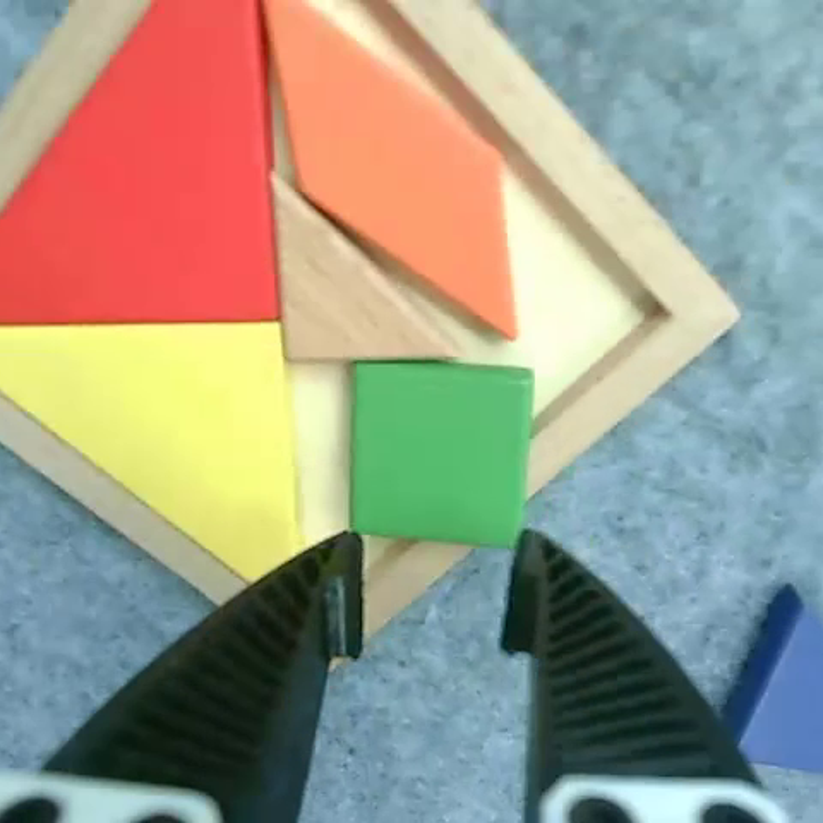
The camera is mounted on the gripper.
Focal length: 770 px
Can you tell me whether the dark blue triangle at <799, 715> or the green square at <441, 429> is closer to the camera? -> Should be the green square.
